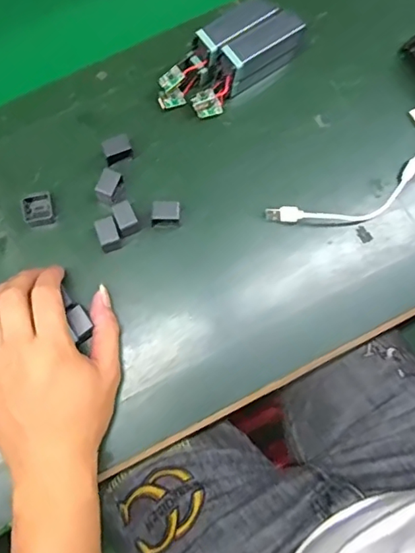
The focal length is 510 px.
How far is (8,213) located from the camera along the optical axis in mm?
435

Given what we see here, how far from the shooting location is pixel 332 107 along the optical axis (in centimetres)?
48.1

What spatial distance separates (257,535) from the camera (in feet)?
1.727

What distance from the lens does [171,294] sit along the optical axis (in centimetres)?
44.0

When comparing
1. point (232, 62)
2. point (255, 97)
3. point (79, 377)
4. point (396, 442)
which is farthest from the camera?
point (396, 442)

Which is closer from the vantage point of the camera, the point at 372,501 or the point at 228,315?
the point at 228,315

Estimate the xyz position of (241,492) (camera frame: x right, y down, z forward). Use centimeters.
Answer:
(3.0, 21.4, 55.7)

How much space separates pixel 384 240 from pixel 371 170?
0.064 m

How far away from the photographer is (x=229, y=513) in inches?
21.14

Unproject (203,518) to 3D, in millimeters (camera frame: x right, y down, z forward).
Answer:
(-8, 230, 532)

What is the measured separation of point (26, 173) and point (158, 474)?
0.339 metres

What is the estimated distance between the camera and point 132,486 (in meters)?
0.558

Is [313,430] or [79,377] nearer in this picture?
[79,377]

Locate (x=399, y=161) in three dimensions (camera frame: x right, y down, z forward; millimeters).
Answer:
(168, -105, 474)

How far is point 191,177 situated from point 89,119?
11.2 centimetres

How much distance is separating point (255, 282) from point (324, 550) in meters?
0.236

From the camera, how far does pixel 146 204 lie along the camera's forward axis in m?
0.446

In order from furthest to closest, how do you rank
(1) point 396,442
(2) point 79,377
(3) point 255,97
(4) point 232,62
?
(1) point 396,442 > (3) point 255,97 > (4) point 232,62 > (2) point 79,377

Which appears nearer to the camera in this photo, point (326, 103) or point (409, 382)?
point (326, 103)

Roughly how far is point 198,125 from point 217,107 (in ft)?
0.077

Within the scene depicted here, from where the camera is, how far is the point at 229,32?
0.448 metres

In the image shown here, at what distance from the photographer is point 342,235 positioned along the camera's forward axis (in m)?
0.456
